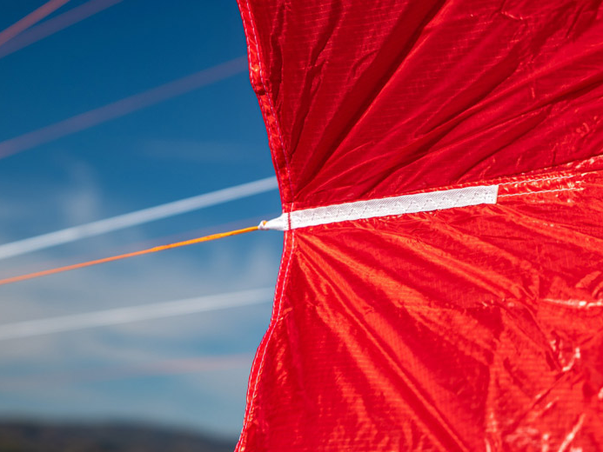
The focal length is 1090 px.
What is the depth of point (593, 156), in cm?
64.5
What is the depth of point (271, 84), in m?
0.669
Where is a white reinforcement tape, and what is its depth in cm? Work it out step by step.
Position in the image: (384, 208)
Edges: (260, 226), (496, 191)
Apparent size = √((496 − 260)² + (226 − 191)²) = 239 px
Physical size ≈ 14.5 cm
Distance = focal length × physical size / apparent size = 1090 × 14.5 / 239 = 66.1 cm
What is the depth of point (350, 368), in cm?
62.0
